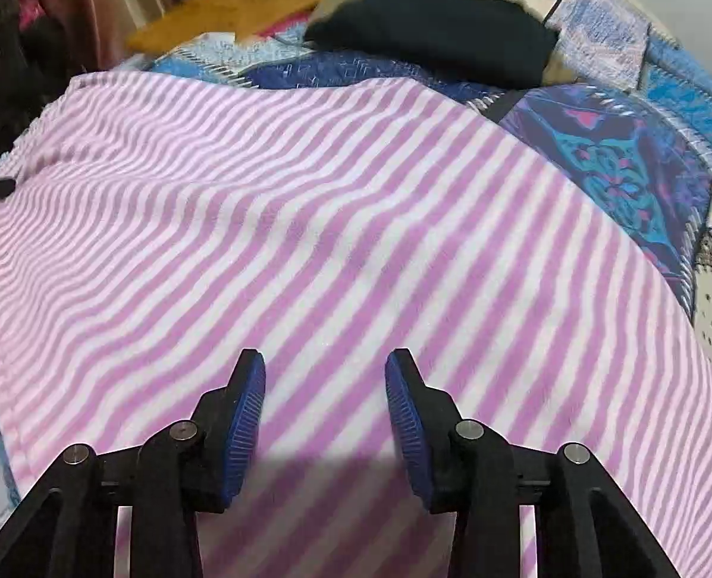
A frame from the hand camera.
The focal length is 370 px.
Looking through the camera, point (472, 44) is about 11 inches away.
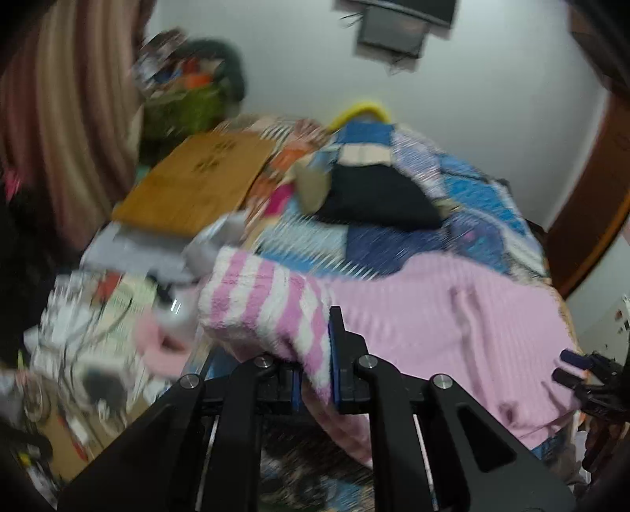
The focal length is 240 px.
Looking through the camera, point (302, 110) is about 57 inches away.
